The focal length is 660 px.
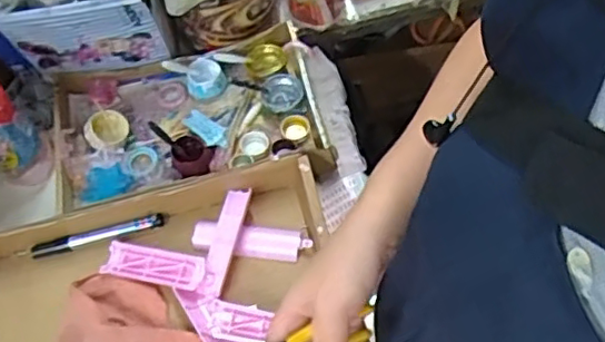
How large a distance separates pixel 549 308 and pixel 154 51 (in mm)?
615

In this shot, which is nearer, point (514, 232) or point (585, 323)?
point (585, 323)

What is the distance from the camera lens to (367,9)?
2.816 ft

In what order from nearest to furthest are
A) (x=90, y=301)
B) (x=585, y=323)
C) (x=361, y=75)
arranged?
(x=585, y=323), (x=90, y=301), (x=361, y=75)

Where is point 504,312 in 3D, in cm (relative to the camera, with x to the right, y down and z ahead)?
(8.7, 6.0, 27.9)

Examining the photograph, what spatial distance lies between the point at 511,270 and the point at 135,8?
0.530m

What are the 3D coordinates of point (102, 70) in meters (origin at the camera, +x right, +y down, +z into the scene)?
(-0.232, -0.118, 0.780)

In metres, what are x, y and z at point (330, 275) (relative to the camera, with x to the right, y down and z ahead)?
(0.019, 0.068, 0.430)

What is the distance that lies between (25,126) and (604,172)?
0.624 metres

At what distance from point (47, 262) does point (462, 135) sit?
52.7 cm

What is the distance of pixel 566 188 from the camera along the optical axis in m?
0.246

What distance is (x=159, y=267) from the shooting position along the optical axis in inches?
26.97

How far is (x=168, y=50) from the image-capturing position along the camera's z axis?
0.786m

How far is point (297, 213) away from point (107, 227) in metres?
0.203

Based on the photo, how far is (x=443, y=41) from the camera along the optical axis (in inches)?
45.40

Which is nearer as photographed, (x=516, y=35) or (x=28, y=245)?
(x=516, y=35)

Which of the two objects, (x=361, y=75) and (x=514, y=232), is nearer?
(x=514, y=232)

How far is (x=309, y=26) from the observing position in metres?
0.853

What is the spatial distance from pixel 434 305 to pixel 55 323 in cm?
47.5

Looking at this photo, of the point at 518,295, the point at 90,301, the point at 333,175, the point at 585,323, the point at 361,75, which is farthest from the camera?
the point at 361,75

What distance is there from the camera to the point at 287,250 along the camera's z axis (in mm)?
693

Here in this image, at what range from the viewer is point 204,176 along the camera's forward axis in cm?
70.2

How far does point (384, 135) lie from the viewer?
3.875 feet
